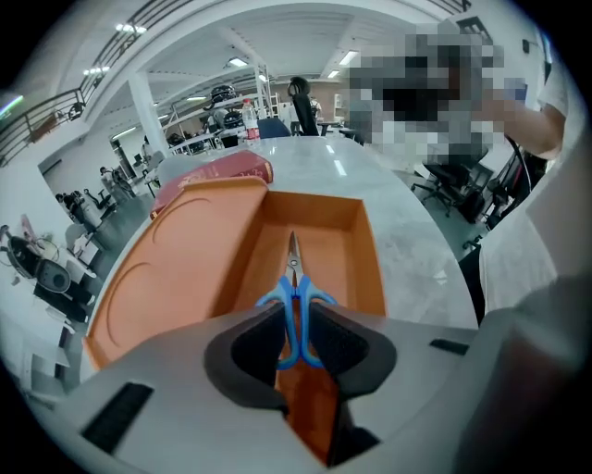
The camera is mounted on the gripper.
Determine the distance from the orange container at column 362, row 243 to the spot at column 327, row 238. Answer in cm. approx. 5 centimetres
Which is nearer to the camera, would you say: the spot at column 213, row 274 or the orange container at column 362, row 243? the spot at column 213, row 274
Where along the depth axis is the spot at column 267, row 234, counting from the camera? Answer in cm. approx. 20 centimetres
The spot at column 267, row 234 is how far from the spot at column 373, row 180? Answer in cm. approx. 30 centimetres
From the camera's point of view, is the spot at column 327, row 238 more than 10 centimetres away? yes
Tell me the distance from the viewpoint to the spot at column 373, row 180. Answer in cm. approx. 31 centimetres
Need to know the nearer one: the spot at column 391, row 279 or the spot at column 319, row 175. the spot at column 391, row 279
